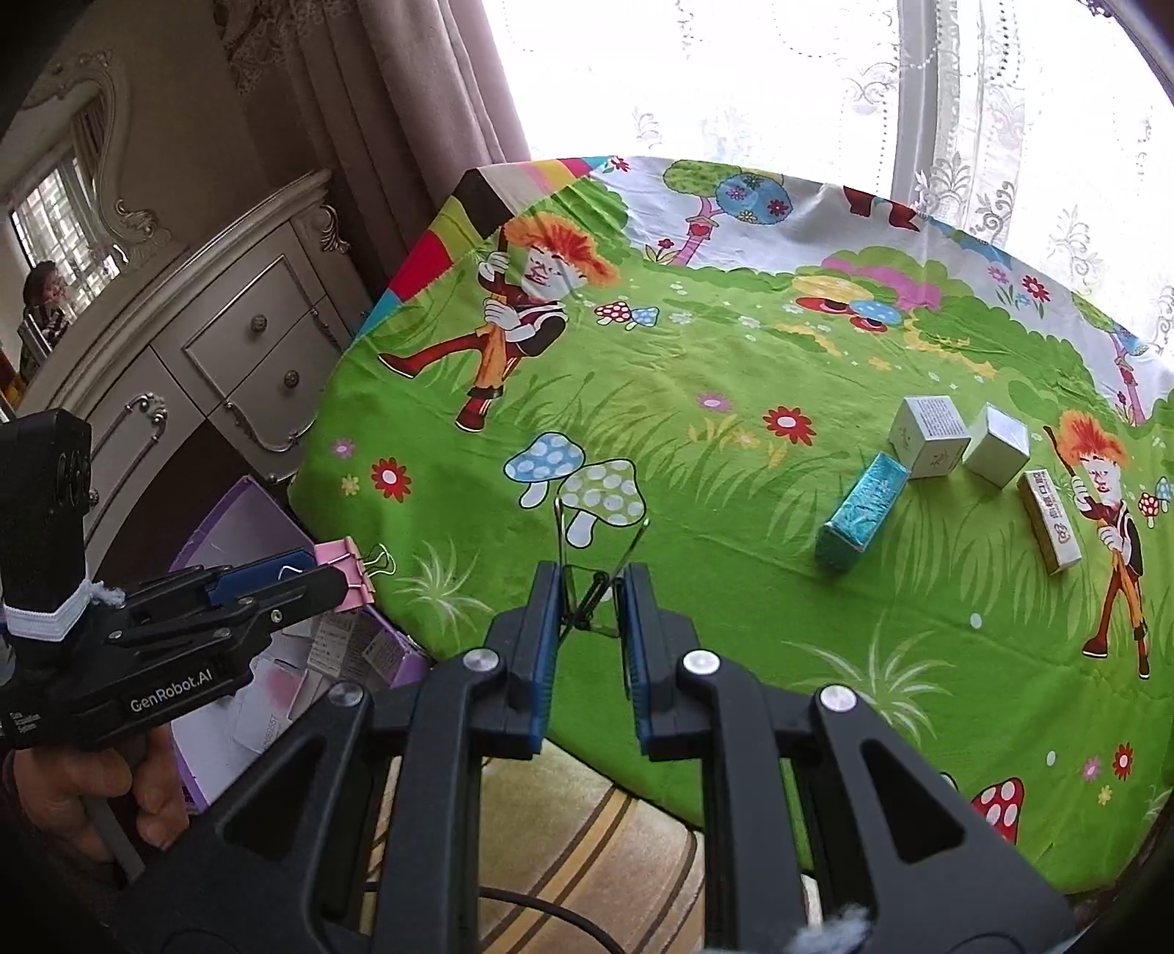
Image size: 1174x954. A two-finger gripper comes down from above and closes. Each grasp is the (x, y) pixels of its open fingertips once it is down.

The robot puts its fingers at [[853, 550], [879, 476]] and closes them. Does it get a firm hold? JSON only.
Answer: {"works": false, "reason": "finger_hits_object"}

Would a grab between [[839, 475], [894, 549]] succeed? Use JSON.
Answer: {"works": true}

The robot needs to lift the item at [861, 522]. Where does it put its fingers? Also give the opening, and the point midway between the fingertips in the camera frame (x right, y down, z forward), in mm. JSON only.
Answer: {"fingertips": [[828, 497], [889, 542]], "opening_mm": 49, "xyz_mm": [159, 38, 236]}

